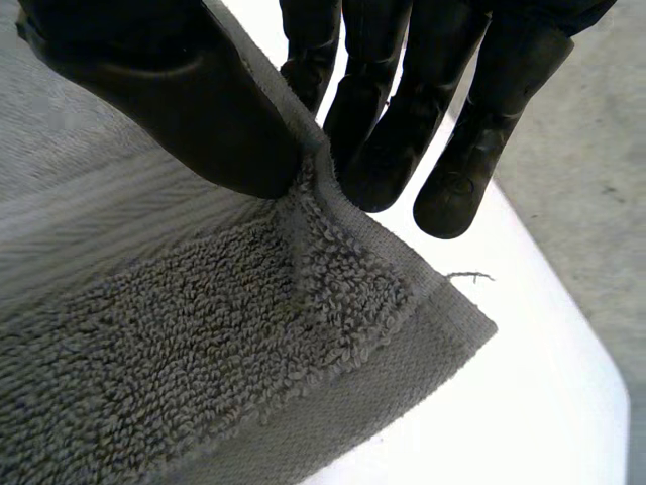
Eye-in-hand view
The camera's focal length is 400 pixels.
| the spot at pixel x=630, y=152 depth value | 46 cm |
| sensor-to-spot at pixel x=602, y=448 distance | 39 cm |
| depth of the spot at pixel x=575, y=238 | 52 cm |
| depth to the spot at pixel x=645, y=367 | 51 cm |
| the spot at pixel x=467, y=266-to-spot at pixel x=589, y=67 depth gap | 8 cm |
| the spot at pixel x=568, y=311 distance to camera | 50 cm |
